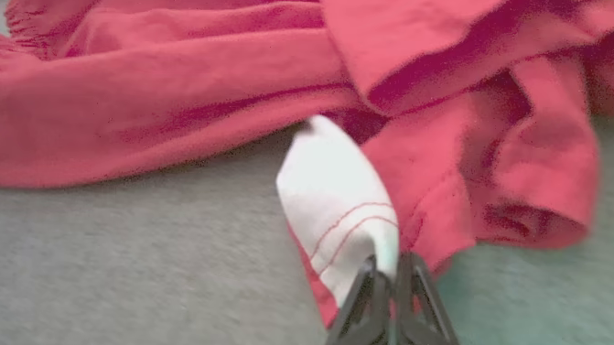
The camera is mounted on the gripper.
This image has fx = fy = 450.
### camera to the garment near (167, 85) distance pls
approximately 163 mm

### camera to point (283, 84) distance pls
approximately 158 mm

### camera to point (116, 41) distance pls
approximately 191 mm

